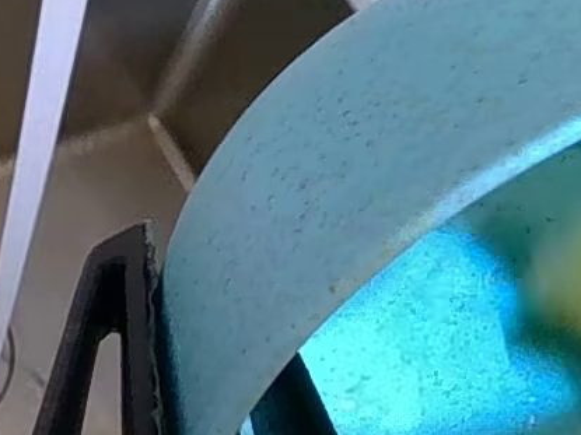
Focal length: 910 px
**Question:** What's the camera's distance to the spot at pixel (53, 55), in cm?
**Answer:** About 24 cm from the camera.

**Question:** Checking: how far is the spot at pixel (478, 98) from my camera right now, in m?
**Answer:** The depth is 0.09 m.

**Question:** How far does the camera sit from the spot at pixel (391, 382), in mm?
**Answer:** That's 179 mm.

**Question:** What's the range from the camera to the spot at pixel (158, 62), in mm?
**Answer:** About 611 mm from the camera.

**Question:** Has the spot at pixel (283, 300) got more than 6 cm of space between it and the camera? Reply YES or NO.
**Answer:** YES

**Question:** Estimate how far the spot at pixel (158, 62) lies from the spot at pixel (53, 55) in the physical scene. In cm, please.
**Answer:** 37 cm

